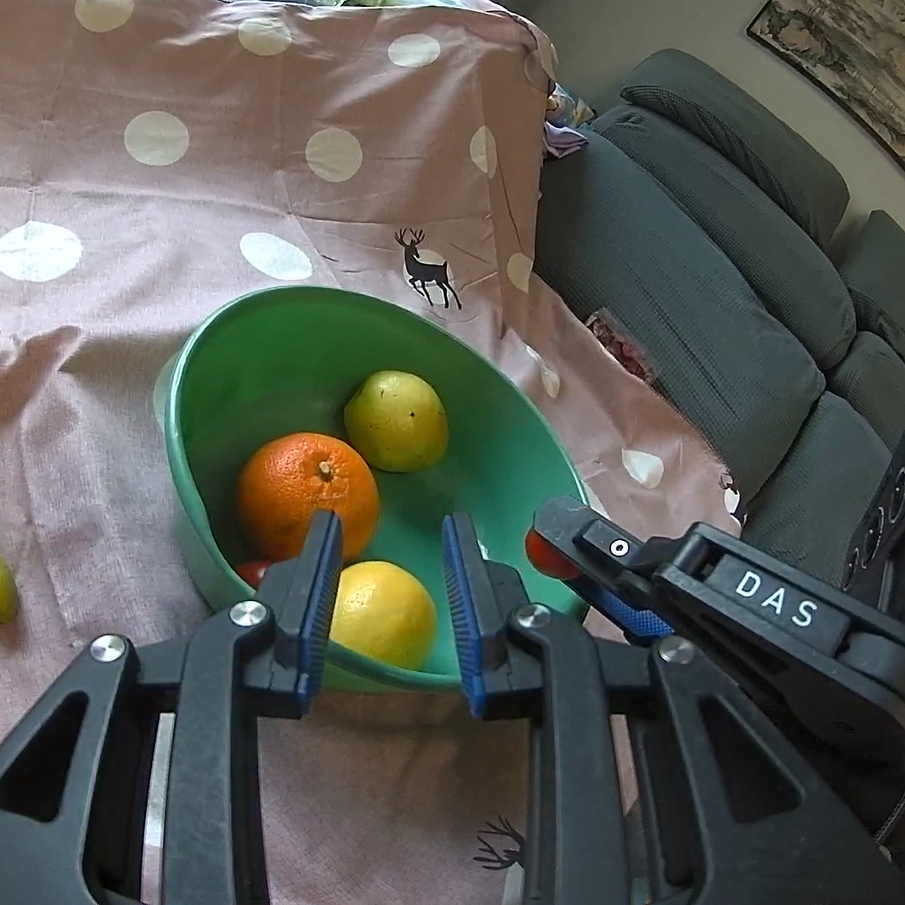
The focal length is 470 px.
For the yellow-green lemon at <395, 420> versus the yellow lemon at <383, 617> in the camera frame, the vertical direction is up.
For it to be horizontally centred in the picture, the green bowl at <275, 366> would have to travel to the right.
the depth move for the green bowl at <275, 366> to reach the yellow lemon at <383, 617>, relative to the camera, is closer
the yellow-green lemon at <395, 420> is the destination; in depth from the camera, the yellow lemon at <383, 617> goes farther
